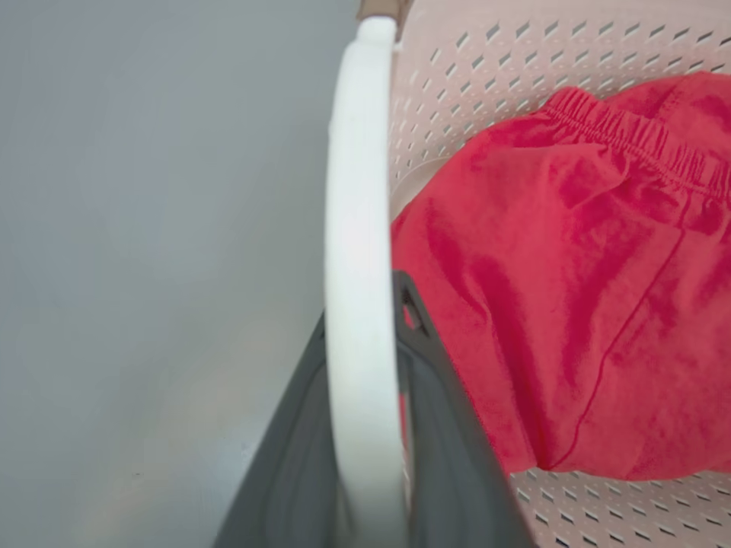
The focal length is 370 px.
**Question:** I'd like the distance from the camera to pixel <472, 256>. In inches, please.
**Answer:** 7 in.

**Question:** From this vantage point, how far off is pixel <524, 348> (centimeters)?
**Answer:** 17 cm.

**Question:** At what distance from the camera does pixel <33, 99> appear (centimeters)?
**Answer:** 35 cm.

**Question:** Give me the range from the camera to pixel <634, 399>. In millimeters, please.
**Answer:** 167 mm.

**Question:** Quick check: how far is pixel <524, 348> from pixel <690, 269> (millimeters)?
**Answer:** 85 mm.

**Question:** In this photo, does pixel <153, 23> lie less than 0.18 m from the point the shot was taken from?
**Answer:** No.

